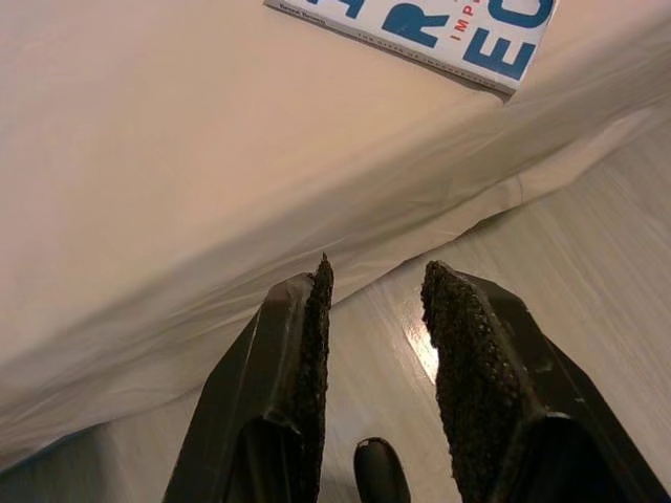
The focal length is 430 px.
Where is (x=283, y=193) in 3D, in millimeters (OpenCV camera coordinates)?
(-38, -38, 300)

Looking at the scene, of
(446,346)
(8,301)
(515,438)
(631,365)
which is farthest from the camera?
(631,365)

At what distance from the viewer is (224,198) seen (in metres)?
0.301

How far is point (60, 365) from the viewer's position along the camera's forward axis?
0.317 metres

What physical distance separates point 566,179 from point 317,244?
34.1 cm

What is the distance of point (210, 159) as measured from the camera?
306 mm

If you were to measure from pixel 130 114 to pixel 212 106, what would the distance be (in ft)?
0.206

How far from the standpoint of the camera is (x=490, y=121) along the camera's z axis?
1.032ft

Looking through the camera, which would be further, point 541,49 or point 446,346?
point 541,49

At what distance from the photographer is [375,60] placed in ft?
1.018

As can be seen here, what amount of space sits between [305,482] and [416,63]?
11.81 inches

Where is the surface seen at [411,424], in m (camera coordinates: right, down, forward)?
(0.117, 0.278, 0.663)

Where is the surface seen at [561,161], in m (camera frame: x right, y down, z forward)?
(0.254, -0.097, 0.479)

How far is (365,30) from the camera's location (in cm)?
30.9

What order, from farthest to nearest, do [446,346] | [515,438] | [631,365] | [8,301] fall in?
[631,365] → [8,301] → [446,346] → [515,438]

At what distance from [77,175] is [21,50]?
121mm

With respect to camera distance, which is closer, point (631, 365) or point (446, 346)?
point (446, 346)

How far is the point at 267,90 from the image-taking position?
0.313 m

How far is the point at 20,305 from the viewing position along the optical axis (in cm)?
29.4

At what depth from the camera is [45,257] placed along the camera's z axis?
0.981 feet

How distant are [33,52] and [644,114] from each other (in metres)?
0.598

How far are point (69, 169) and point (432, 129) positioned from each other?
26.7cm

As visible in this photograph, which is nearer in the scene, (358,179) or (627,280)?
(358,179)
